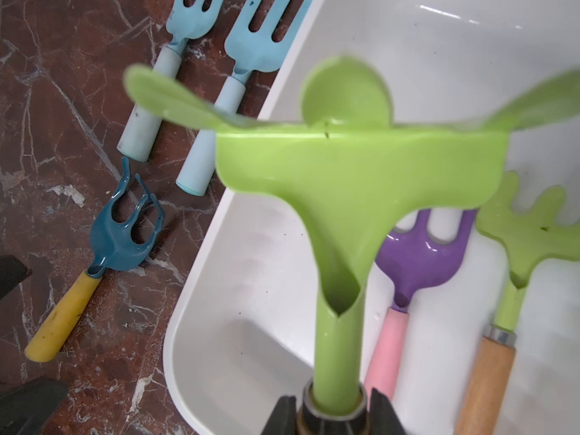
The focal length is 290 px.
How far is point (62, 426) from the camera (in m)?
0.304
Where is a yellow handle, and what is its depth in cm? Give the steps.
Location: (52, 334)
Edges: (34, 361), (92, 277)
Apparent span = sqrt((92 - 34)**2 + (361 - 277)**2) = 102 px
Real span ~ 9.8 cm
Distance from the camera = focal length * real span / apparent span = 290 * 9.8 / 102 = 27.9 cm
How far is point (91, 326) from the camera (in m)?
0.300
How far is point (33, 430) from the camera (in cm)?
13.7
